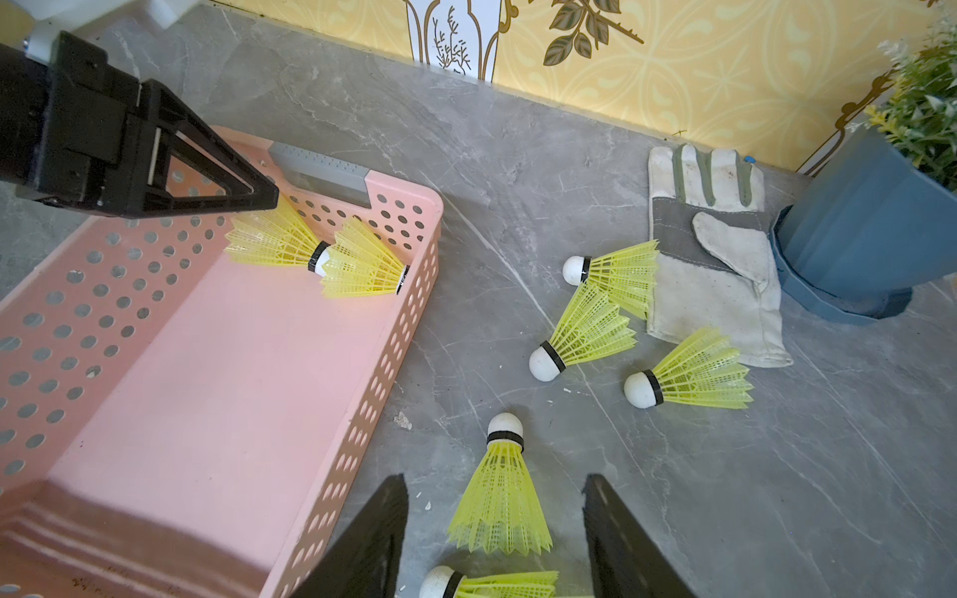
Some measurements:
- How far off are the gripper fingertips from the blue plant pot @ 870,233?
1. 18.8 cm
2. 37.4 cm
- 2. 37.4 cm
